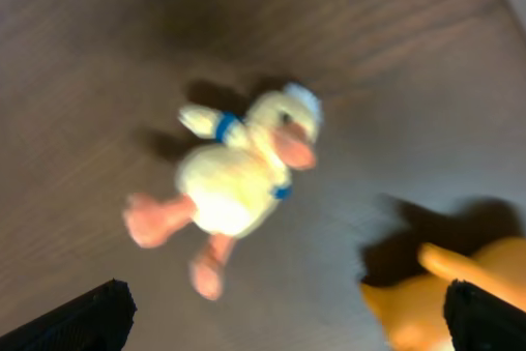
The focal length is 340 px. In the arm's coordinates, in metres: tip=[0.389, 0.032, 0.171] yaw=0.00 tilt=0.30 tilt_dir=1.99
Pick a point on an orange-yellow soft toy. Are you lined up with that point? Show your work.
Orange-yellow soft toy: at (521, 268)
Spot straight below the gripper: (312, 183)
Gap right in the picture ≈ 0.141 m
Gap up in the picture ≈ -0.044 m
Picture right, in the arm's axes = (cos(yaw), sin(yaw)) = (cos(0.00), sin(0.00)) = (1.000, 0.000)
Picture up, in the arm's axes = (-sin(yaw), cos(yaw)) = (0.000, 1.000)
Move = gap right × picture right + gap up × picture up = 0.141 × (1.000, 0.000) + (-0.044) × (0.000, 1.000) = (0.141, -0.044) m
Goal = tip + move = (0.389, 0.032) + (0.141, -0.044) = (0.530, -0.012) m
Distance to move = √(0.141² + (-0.044)²) = 0.148 m
Lined up (within 0.02 m)? 0.148 ≥ 0.02, so no
